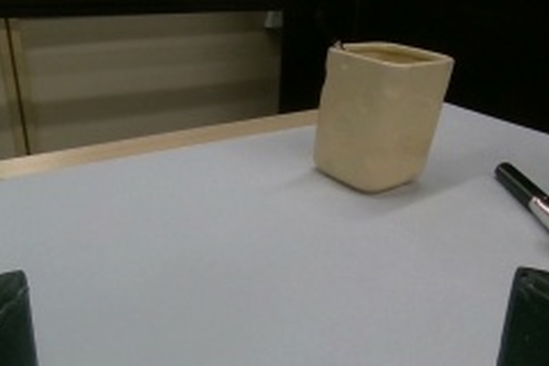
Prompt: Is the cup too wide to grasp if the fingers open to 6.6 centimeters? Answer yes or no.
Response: yes

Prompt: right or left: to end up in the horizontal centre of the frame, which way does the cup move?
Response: left

